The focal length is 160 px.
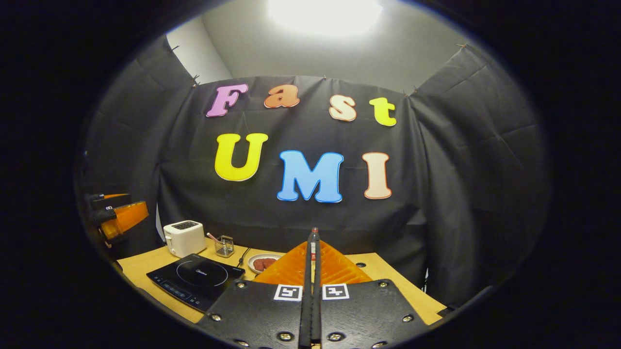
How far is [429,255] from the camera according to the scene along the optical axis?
0.599m

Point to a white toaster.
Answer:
(184,237)

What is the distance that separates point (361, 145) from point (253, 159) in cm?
63.3

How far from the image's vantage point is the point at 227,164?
0.809m

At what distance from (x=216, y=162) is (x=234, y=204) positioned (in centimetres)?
31.2

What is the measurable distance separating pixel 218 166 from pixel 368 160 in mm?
883

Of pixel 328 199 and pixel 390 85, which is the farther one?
pixel 390 85

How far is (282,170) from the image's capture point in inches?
32.59

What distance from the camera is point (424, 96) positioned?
771 millimetres

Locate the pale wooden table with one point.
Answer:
[402, 284]

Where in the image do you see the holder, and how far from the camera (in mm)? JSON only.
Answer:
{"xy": [223, 246], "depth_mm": 599}

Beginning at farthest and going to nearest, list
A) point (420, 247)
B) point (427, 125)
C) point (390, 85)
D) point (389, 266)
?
point (390, 85)
point (427, 125)
point (420, 247)
point (389, 266)

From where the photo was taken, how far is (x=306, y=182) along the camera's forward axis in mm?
819

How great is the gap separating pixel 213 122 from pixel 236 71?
1.807 meters

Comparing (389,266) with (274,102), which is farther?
(274,102)

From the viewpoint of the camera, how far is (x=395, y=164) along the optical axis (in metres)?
0.846

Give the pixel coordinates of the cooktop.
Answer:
(197, 281)

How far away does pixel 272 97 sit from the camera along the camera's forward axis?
921 millimetres

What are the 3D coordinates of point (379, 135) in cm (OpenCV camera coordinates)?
(42.8, -30.3, 88.3)

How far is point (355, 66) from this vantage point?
1.602 metres

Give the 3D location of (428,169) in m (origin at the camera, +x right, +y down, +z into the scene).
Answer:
(0.703, -0.057, 0.744)
